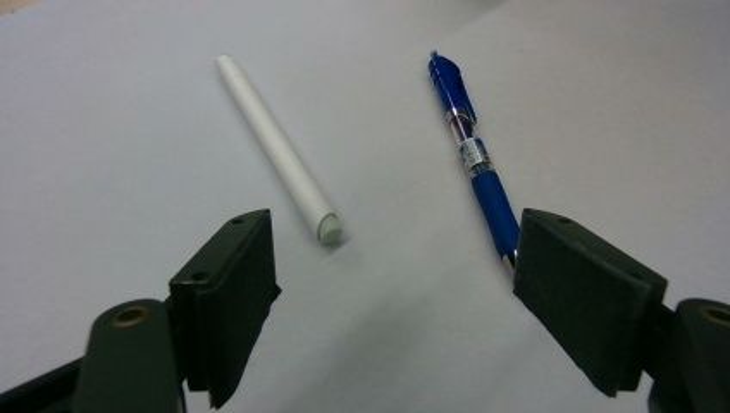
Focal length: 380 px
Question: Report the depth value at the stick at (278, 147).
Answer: 19.0 centimeters

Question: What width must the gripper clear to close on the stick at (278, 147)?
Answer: 1.4 centimeters

